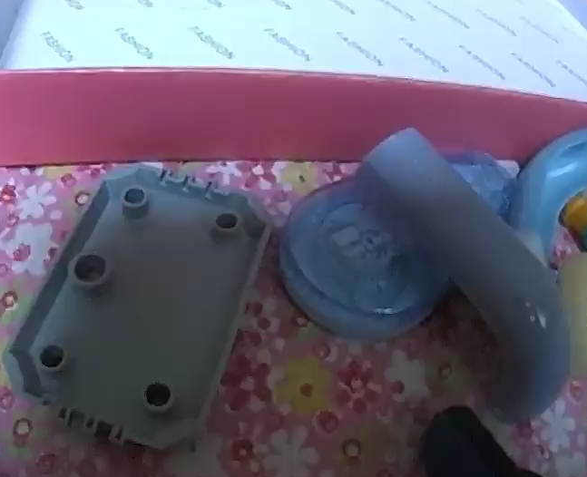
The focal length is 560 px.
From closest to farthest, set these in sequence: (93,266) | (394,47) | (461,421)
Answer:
(461,421) → (93,266) → (394,47)

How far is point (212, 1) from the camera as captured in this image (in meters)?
0.205

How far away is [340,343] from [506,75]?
0.472ft

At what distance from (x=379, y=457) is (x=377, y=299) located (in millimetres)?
35

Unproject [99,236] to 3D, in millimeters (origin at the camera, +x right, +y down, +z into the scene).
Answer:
(-47, -1, 130)

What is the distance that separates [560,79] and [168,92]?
176mm

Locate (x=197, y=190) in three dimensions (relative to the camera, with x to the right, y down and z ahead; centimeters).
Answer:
(-2.4, -1.2, 13.9)

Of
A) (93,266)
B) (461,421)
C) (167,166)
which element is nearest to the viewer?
(461,421)

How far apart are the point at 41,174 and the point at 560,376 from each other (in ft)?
0.461

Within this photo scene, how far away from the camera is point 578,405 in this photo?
0.127 metres

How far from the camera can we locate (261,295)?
0.131m

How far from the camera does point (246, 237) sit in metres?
0.135

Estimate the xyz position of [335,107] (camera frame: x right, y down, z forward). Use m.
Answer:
(0.011, -0.033, 0.139)

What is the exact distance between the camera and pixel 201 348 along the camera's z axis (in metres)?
0.116

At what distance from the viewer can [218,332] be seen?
12.0 centimetres

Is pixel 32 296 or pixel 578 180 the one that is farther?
pixel 578 180

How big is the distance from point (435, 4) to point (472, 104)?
119mm

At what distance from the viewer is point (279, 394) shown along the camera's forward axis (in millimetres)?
117

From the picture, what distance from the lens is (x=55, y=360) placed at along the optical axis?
0.355 feet

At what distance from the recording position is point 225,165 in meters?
0.152

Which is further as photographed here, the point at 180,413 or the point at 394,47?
the point at 394,47

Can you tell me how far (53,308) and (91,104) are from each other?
2.00 inches

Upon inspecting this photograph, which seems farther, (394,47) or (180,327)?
(394,47)
